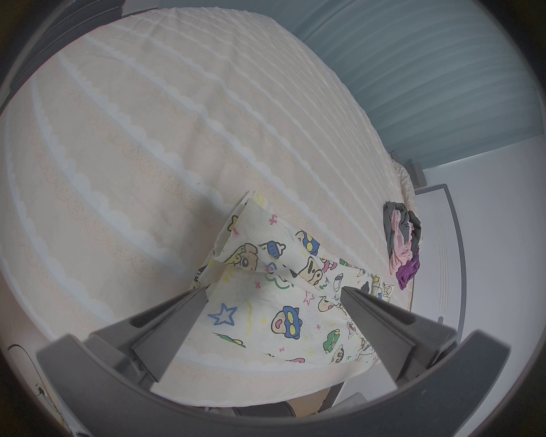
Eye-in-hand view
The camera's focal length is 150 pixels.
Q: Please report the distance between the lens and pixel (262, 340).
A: 13.0 cm
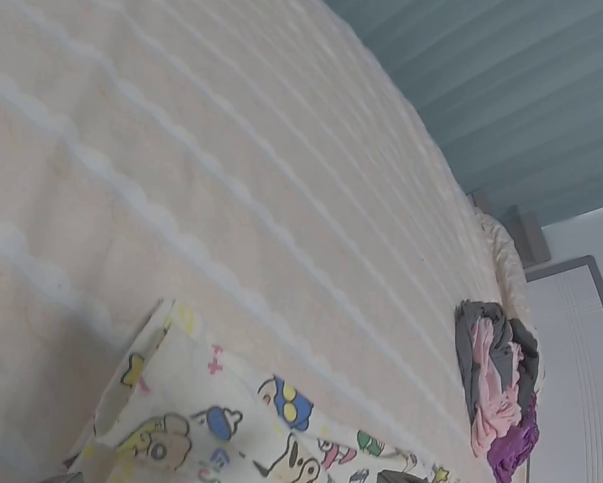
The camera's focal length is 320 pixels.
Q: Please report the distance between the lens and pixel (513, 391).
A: 58.2 cm
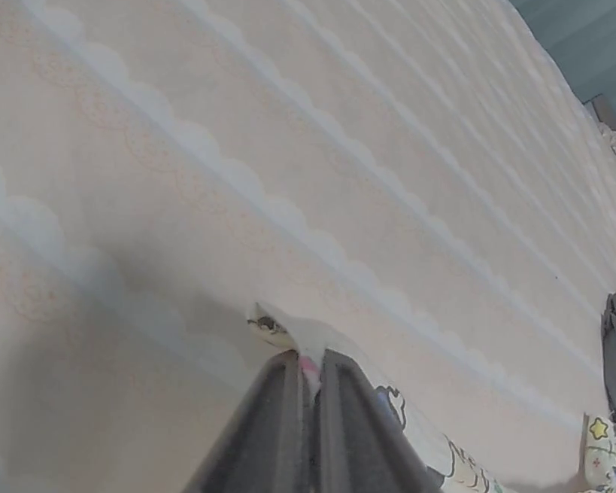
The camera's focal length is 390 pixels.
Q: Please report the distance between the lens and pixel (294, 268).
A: 19.6 cm
